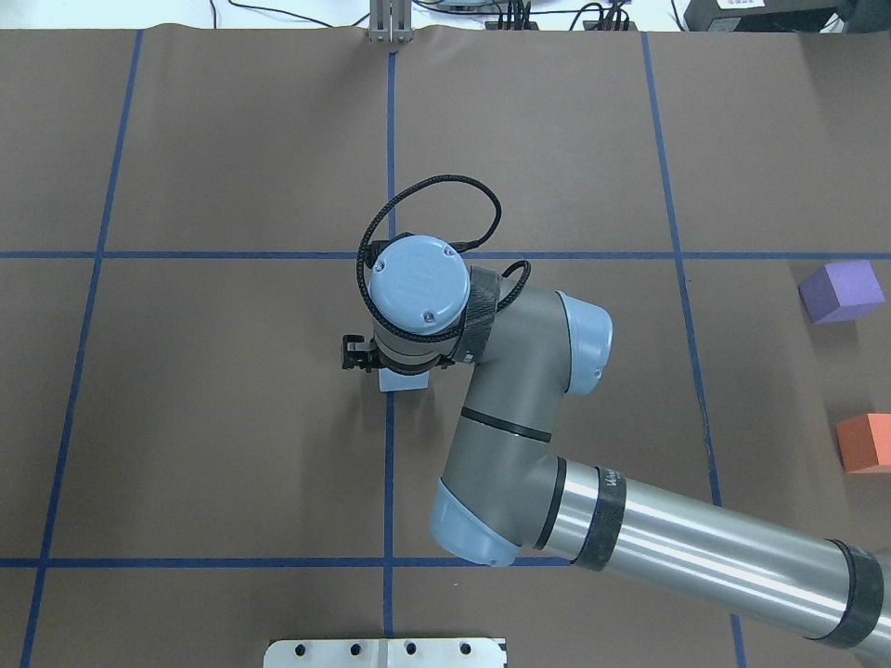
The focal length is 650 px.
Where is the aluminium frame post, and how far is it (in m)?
(390, 20), 0.991 m
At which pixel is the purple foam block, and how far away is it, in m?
(837, 290), 0.821 m
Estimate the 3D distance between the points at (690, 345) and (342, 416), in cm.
46.7
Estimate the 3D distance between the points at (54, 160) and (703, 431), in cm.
96.8
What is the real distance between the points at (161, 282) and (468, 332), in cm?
55.8
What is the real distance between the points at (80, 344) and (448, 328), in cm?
58.5
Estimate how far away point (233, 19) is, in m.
1.185
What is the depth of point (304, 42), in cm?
103.2
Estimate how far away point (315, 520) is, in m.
0.771
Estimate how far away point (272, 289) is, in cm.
88.6
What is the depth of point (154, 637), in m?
0.729
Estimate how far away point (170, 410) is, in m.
0.819
